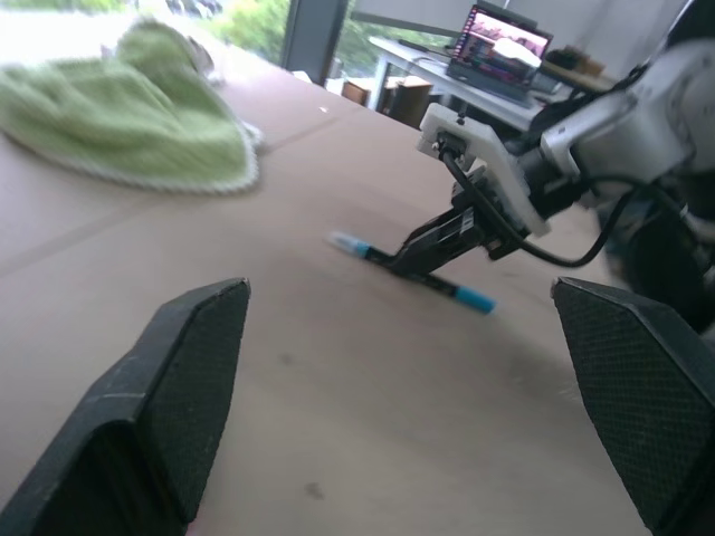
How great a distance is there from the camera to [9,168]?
310 mm

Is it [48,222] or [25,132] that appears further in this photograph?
[25,132]

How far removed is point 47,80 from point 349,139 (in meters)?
0.32

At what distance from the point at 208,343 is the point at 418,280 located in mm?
281

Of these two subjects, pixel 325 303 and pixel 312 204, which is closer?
pixel 325 303

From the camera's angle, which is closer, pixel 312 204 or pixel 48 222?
pixel 48 222

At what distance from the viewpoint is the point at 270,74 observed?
70.5 cm

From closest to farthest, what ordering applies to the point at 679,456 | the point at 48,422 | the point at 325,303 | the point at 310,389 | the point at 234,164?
the point at 679,456 < the point at 48,422 < the point at 310,389 < the point at 325,303 < the point at 234,164

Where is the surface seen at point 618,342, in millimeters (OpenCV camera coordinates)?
(45, 13, 76)

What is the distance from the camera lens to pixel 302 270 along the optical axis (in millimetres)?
317

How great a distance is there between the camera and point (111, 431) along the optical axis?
0.185 feet

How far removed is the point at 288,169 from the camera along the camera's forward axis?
44.9cm

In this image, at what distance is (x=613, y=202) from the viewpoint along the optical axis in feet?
0.94

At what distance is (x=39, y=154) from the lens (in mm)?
336

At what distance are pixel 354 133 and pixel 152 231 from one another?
356 millimetres

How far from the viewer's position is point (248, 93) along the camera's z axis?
1.967 feet

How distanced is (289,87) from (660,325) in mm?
689

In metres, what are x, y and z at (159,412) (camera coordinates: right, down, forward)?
(-0.028, 0.020, 0.061)

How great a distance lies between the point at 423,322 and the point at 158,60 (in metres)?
0.40

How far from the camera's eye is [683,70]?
234 millimetres

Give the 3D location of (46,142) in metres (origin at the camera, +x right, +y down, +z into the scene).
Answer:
(-0.242, -0.100, 0.339)

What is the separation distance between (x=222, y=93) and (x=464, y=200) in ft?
1.32

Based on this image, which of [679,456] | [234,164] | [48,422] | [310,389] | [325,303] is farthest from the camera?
[234,164]
